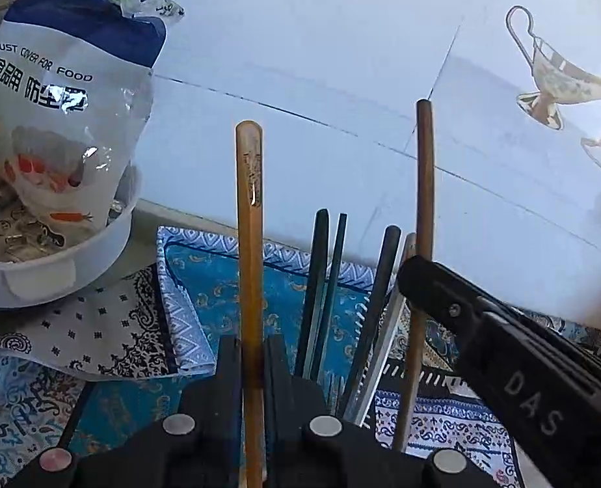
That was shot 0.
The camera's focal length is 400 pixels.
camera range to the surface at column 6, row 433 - 19.6 cm
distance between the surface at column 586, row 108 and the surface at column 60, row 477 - 40.1 cm
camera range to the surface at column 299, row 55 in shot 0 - 28.0 cm
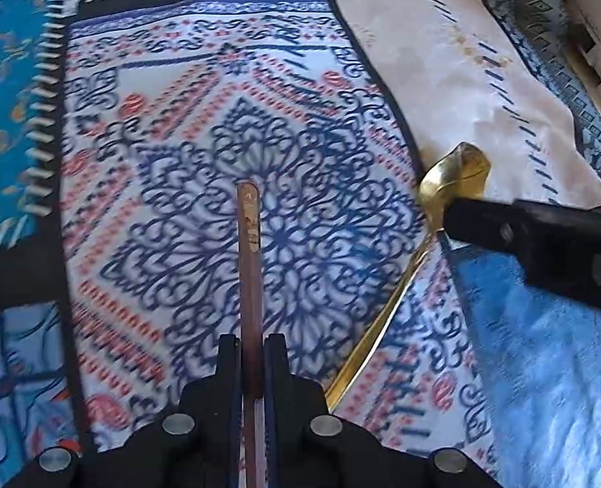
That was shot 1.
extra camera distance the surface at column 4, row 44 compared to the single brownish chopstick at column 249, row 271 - 5.1 cm
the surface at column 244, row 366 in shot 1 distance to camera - 11.3 cm
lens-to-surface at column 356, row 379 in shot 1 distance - 15.3 cm
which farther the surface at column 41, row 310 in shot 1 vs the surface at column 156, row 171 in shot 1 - The surface at column 156, row 171 in shot 1
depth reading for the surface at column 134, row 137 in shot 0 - 23.4 cm
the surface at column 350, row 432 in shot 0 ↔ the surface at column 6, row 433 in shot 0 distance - 25.7 cm
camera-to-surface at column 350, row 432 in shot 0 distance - 7.8 cm
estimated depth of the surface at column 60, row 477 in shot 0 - 5.6 cm
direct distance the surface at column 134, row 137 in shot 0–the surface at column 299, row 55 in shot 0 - 13.7 cm
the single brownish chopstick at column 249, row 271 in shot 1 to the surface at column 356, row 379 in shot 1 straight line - 6.9 cm
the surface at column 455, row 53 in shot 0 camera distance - 26.6 cm
